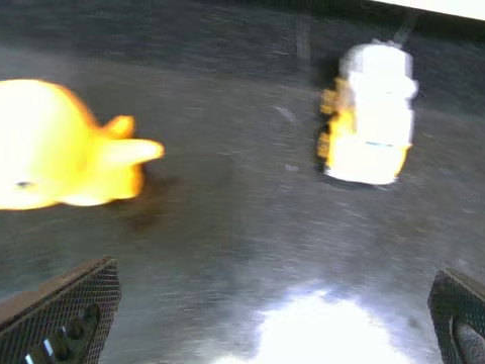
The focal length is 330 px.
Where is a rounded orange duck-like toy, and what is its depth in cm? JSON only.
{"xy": [34, 158], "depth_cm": 15.7}
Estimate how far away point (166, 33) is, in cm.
33.3
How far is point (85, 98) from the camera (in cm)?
31.0
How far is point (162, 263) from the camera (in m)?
0.276
